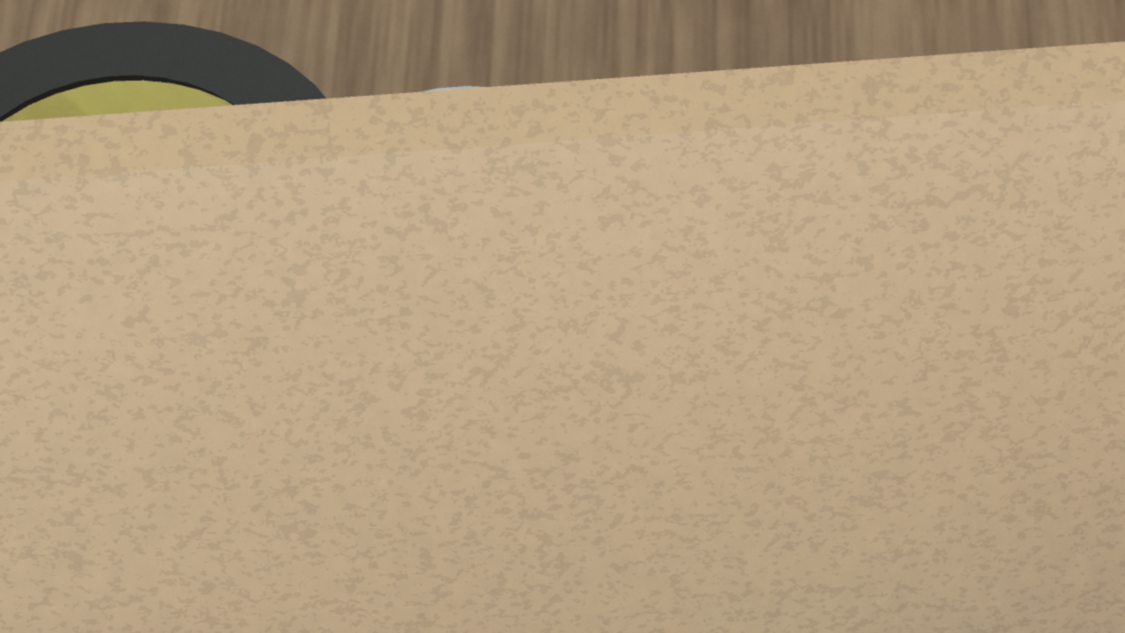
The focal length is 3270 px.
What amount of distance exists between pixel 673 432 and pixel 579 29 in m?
0.281

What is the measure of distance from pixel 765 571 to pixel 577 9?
0.880 feet

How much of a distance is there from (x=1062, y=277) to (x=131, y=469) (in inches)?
6.46

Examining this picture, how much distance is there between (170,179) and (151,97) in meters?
0.105

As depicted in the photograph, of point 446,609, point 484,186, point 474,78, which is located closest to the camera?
point 484,186

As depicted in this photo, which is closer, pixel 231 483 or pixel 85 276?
pixel 85 276

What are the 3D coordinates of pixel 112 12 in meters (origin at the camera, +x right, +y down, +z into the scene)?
(-0.116, -0.079, 0.846)

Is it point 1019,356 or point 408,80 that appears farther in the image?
point 408,80

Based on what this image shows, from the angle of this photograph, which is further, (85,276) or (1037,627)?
(1037,627)

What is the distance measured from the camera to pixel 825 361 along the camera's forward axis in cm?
56.3

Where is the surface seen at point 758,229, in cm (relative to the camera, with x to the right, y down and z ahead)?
(3.2, -1.4, 53.5)

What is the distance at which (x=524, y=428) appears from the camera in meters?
0.571

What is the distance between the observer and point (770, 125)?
0.516 meters

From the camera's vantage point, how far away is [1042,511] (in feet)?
1.975

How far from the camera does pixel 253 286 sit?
53.6cm

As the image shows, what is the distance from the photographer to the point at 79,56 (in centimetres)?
76.9

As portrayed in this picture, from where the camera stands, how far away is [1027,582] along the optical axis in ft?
2.032

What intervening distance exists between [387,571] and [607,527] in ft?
0.137

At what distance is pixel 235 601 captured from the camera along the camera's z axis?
1.981 ft

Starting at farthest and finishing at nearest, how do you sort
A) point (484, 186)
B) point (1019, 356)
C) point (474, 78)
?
point (474, 78), point (1019, 356), point (484, 186)

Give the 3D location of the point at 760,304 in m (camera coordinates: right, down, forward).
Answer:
(0.033, -0.002, 0.550)

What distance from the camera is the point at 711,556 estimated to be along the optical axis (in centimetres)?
60.5

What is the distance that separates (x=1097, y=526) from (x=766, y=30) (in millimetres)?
260
